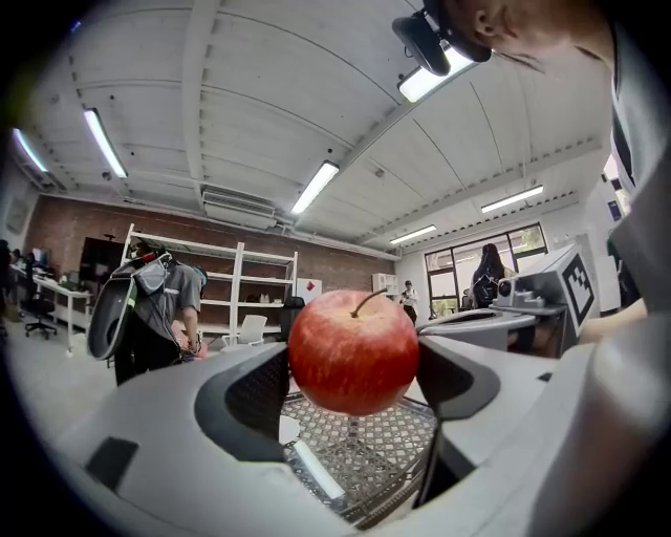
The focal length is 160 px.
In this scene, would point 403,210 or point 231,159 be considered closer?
point 231,159

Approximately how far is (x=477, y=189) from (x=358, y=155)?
193.1 cm

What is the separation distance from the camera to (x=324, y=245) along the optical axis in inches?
143.12

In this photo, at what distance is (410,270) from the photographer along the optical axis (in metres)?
4.711

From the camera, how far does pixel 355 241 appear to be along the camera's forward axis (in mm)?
4114

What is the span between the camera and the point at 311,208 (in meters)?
2.457

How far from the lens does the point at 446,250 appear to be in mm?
4030

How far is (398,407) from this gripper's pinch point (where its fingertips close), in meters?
0.679

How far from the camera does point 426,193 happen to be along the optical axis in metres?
2.219

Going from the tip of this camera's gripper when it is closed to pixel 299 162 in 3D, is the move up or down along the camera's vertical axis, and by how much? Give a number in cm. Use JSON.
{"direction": "up", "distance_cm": 129.3}

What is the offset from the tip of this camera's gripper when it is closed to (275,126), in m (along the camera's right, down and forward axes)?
(-0.664, -1.400, 1.056)

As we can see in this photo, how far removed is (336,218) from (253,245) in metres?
1.666

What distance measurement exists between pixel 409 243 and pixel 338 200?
2.920 meters

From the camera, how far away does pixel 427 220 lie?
3.108 meters

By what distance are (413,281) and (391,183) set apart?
11.084 feet

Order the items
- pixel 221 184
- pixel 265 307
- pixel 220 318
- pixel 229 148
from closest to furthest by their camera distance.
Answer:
pixel 229 148
pixel 221 184
pixel 220 318
pixel 265 307

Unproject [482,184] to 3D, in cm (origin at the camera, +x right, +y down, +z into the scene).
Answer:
(209.9, -123.4, 176.6)

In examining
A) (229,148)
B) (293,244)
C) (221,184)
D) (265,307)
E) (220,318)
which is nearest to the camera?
(229,148)

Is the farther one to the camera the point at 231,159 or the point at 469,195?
the point at 469,195

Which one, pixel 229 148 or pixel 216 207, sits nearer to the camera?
pixel 229 148

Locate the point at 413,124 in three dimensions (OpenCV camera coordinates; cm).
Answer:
(68.0, -137.3, 115.4)

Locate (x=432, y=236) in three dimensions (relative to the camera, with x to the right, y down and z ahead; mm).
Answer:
(2423, -798, 3953)

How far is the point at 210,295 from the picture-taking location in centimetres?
206.5

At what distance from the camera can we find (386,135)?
1210 mm

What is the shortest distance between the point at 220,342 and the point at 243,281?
3.425 ft

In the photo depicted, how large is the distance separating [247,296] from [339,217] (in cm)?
214.4

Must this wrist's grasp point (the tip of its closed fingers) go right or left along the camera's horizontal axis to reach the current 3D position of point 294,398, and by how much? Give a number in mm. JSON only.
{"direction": "left", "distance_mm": 203}
